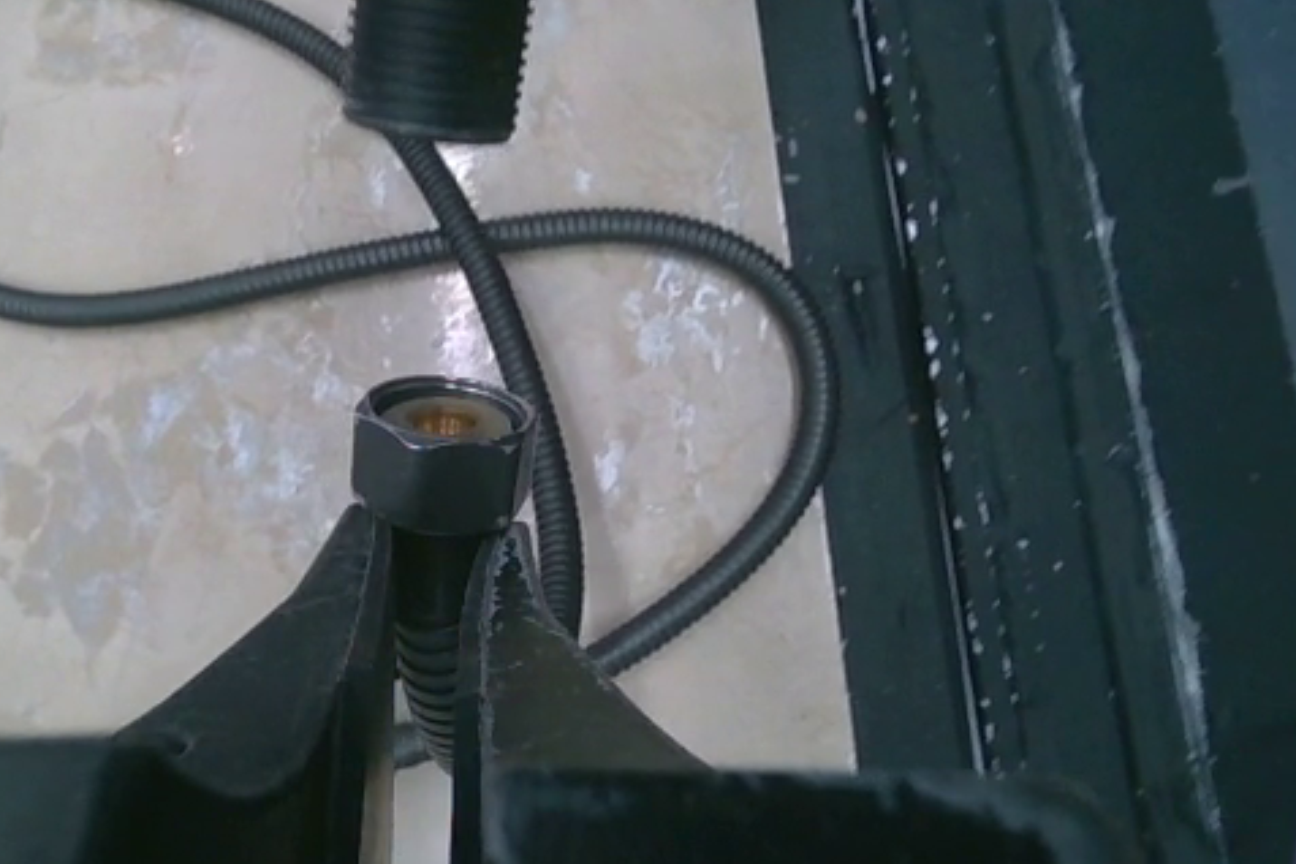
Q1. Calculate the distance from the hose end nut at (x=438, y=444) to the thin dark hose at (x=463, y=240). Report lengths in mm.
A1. 262 millimeters

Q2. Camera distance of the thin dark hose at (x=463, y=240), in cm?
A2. 38.4 centimeters

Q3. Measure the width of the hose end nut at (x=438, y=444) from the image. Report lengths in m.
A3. 0.022 meters

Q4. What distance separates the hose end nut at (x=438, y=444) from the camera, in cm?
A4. 12.8 centimeters

